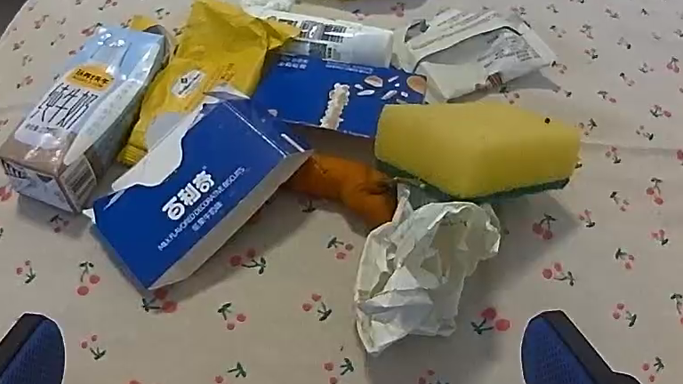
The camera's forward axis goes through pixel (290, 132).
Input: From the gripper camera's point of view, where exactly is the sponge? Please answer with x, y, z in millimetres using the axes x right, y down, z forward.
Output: (71, -5, 212)
